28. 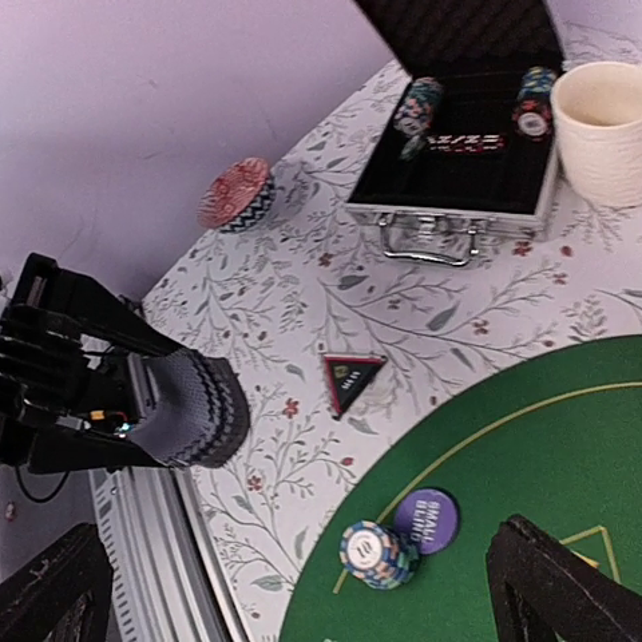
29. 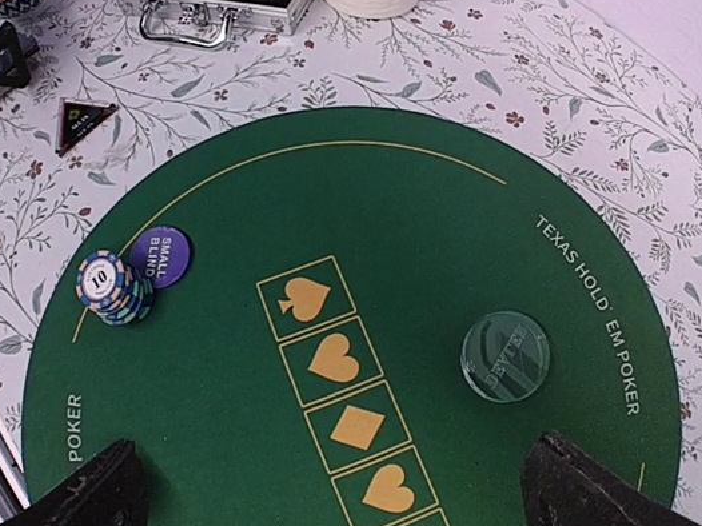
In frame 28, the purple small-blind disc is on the right.
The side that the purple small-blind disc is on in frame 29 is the left.
